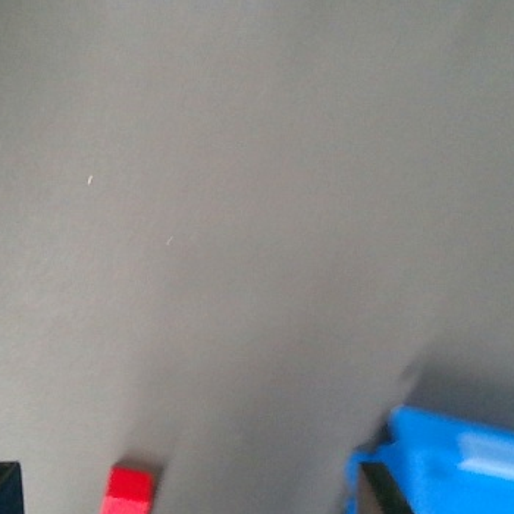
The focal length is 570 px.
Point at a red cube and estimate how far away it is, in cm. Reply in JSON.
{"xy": [128, 500], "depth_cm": 45.5}
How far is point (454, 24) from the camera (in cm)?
36.6
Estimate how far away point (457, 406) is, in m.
0.46
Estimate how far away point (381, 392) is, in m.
0.45
